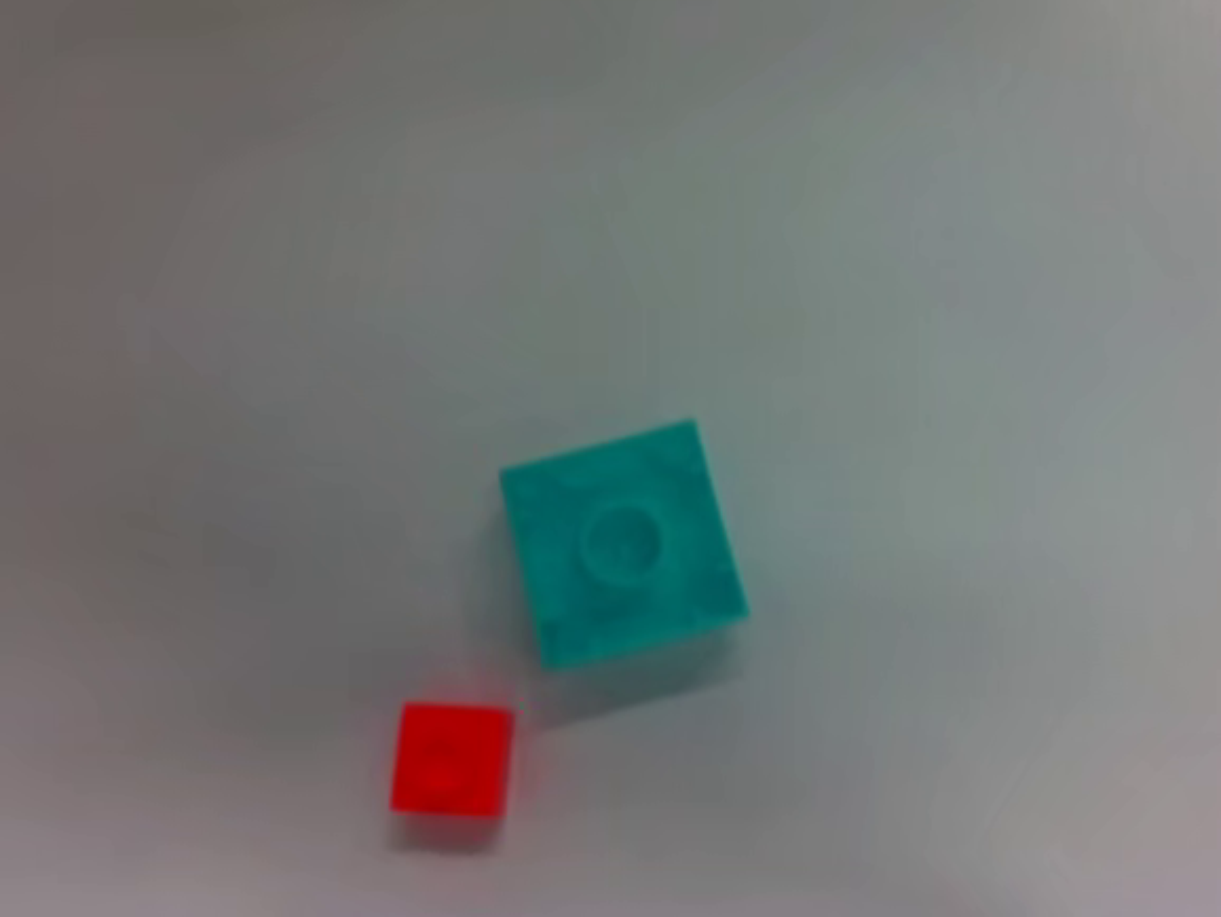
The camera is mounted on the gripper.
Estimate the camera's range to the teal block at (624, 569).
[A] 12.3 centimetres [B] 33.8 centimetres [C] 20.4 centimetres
[C]
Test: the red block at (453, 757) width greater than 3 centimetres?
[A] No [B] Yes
[A]
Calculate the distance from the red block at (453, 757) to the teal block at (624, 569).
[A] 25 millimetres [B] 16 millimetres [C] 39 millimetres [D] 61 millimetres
[C]
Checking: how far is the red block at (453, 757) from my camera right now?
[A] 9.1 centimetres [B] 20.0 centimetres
[B]
